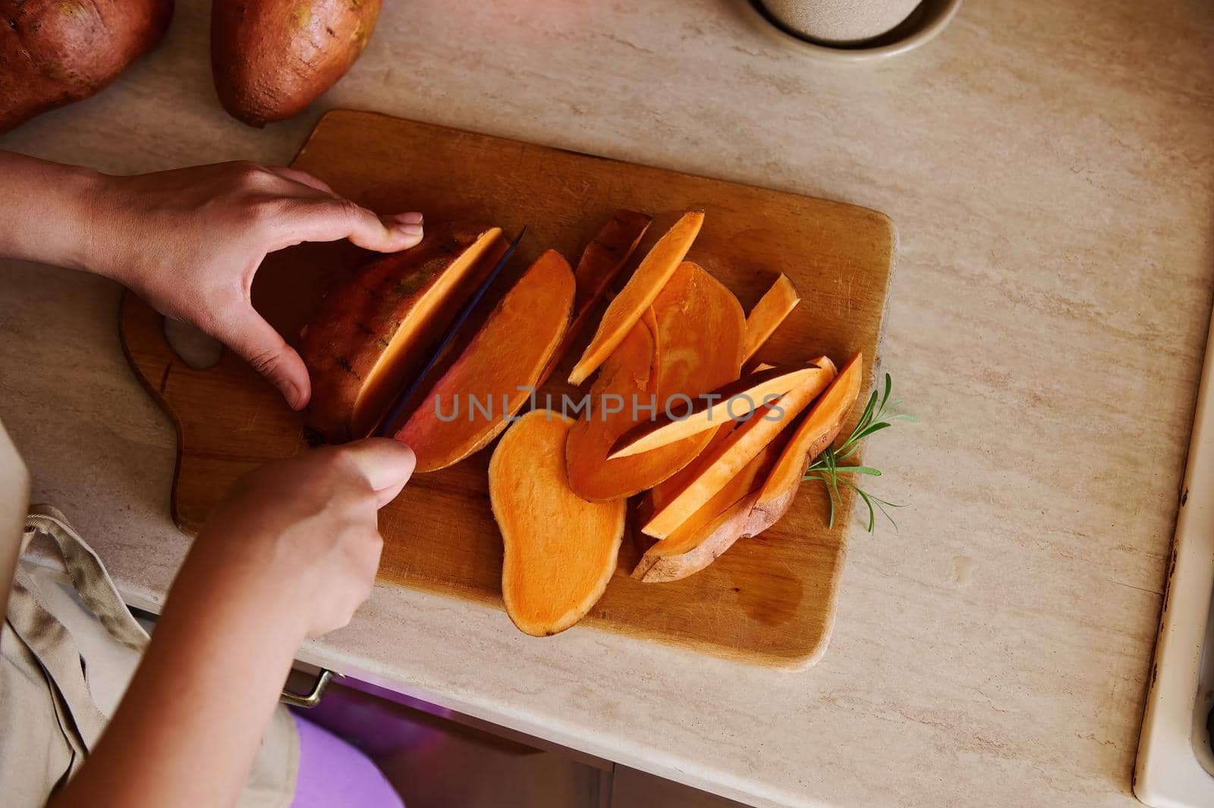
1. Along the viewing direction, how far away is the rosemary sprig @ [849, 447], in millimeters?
516
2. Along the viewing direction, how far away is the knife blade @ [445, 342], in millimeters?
514
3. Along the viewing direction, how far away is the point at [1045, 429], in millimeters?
530
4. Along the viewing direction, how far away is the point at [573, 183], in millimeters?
557
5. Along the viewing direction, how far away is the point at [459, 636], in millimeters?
505
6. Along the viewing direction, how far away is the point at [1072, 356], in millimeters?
540
